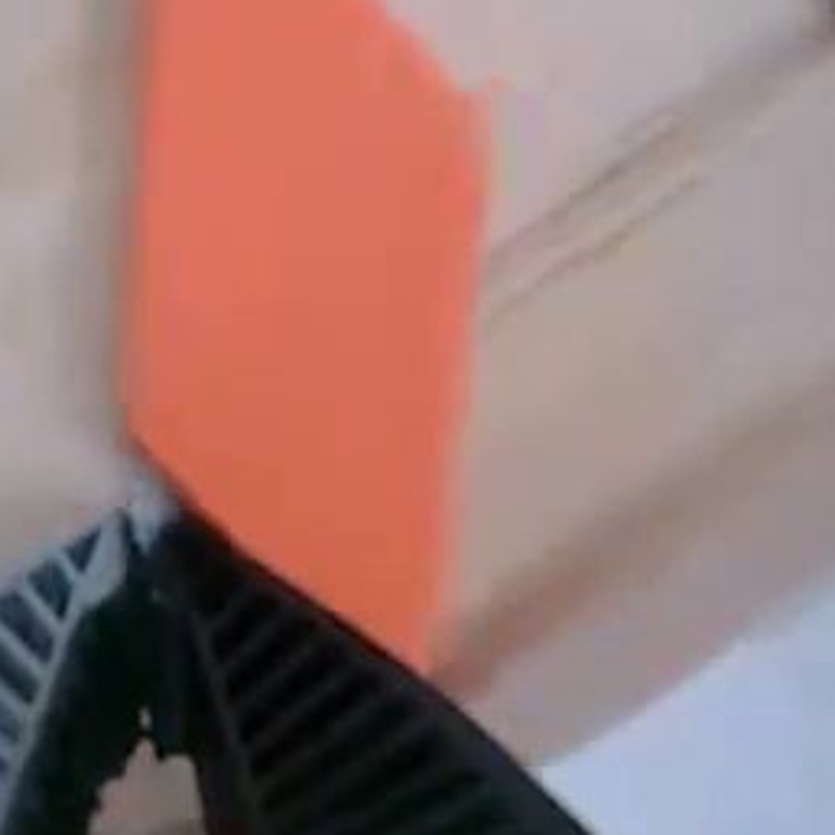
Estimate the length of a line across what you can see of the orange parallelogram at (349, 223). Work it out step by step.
Physical size ~ 2.7 cm
Endpoints: (129, 207), (479, 234)
Apparent size = sqrt((479 - 129)**2 + (234 - 207)**2) = 351 px
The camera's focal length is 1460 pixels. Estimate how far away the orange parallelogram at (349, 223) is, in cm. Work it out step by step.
Distance = focal length * physical size / apparent size = 1460 * 2.7 / 351 = 11.2 cm
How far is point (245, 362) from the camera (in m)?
0.114
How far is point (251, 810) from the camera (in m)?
0.093
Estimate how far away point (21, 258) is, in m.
0.114
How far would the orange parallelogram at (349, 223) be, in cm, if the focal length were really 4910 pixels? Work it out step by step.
Distance = focal length * physical size / apparent size = 4910 * 2.7 / 351 = 37.8 cm
